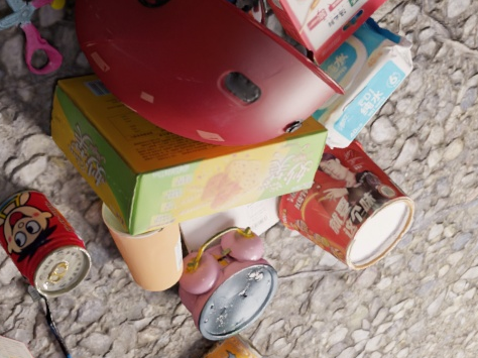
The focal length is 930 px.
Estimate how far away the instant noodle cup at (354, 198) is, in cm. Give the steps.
Edges: (322, 153), (407, 231)
True size ~ 13.9 cm
Size in the image = sqrt((407 - 322)**2 + (231 - 153)**2) = 115 px
Distance from the camera = focal length * true size / size in the image = 930 * 13.9 / 115 = 112.4 cm
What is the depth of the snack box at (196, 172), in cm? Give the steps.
Edges: (50, 124), (313, 178)
True size ~ 25.1 cm
Size in the image = sqrt((313 - 50)**2 + (178 - 124)**2) = 268 px
Distance from the camera = focal length * true size / size in the image = 930 * 25.1 / 268 = 87.1 cm
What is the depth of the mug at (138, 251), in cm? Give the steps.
Edges: (106, 204), (151, 291)
True size ~ 10.5 cm
Size in the image = sqrt((151 - 106)**2 + (291 - 204)**2) = 98 px
Distance from the camera = focal length * true size / size in the image = 930 * 10.5 / 98 = 99.6 cm
